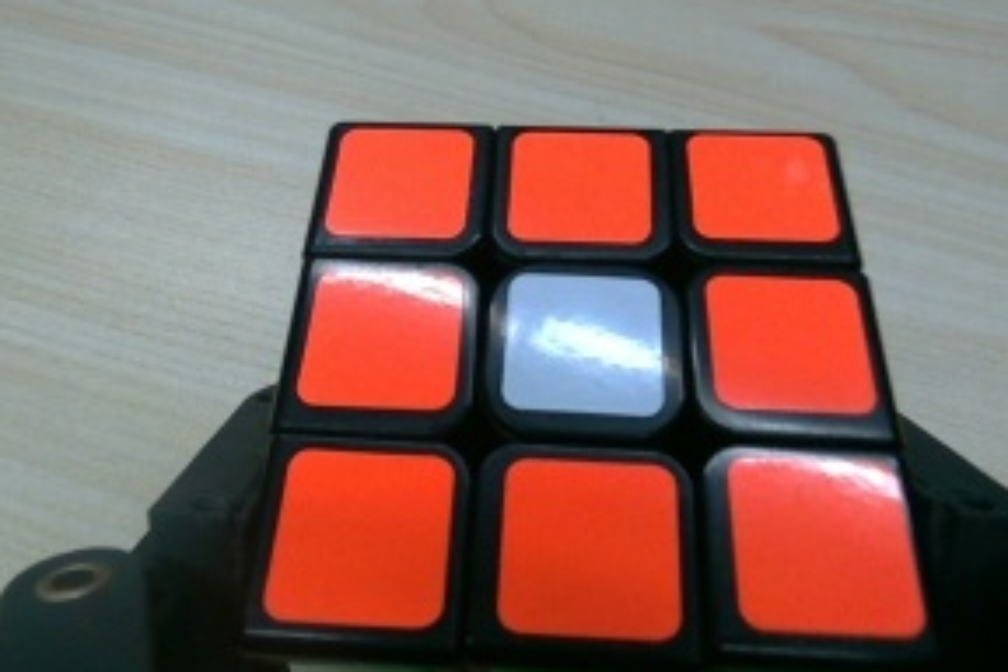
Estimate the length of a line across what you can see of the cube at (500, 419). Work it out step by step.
True size ≈ 5.5 cm
Edges: (275, 415), (894, 428)
Size in pixels = sqrt((894 - 275)^2 + (428 - 415)^2) = 619 px
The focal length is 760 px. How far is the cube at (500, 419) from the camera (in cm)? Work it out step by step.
Distance = focal length * true size / size in pixels = 760 * 5.5 / 619 = 6.8 cm
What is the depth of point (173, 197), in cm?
15.5
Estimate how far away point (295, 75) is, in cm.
17.0
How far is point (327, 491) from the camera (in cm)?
6.5
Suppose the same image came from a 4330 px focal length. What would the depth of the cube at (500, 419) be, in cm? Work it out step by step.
Distance = focal length * true size / size in pixels = 4330 * 5.5 / 619 = 38.5 cm
